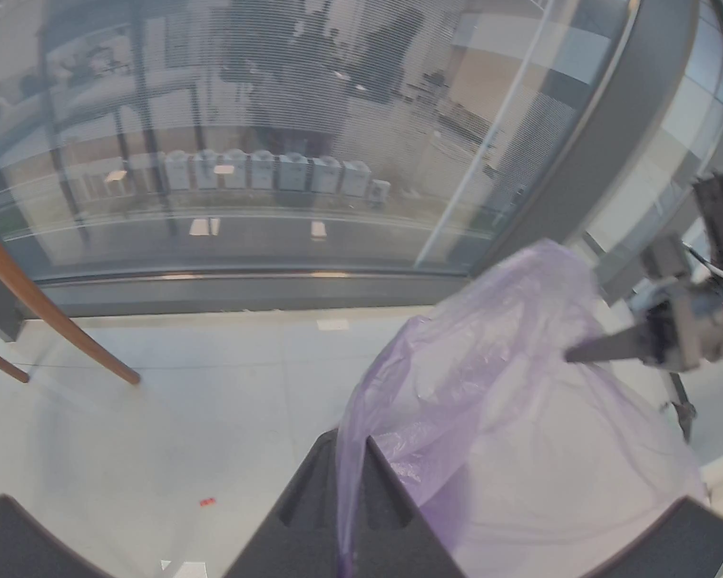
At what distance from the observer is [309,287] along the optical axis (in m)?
0.586

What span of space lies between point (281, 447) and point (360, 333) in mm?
321

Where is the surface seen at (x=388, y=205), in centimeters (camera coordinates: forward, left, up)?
(53.7, -6.1, 18.4)

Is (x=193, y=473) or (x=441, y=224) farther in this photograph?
(x=441, y=224)

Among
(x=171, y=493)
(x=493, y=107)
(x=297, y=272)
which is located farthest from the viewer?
(x=297, y=272)

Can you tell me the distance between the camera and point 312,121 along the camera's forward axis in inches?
14.32

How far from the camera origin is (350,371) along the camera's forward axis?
21.24 inches

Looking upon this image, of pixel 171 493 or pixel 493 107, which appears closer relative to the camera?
pixel 171 493

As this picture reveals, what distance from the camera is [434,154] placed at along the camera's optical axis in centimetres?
46.7

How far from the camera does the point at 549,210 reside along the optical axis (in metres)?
0.554

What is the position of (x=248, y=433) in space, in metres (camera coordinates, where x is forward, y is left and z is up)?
(0.387, 0.210, -0.271)

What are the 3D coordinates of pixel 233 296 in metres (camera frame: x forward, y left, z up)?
(0.504, 0.284, -0.014)

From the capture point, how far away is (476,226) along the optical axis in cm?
65.0

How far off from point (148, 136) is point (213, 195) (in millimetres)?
161

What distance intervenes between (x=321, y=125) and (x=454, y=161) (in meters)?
0.287

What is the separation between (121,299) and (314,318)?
464 millimetres

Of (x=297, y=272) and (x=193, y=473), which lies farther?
(x=297, y=272)

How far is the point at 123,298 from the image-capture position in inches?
15.89

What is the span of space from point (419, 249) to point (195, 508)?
30.32 inches

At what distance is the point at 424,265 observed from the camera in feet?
2.404

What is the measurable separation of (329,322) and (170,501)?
0.510 m

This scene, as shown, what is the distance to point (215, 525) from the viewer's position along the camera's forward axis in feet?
0.868

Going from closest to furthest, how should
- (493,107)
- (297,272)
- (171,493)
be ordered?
(171,493)
(493,107)
(297,272)
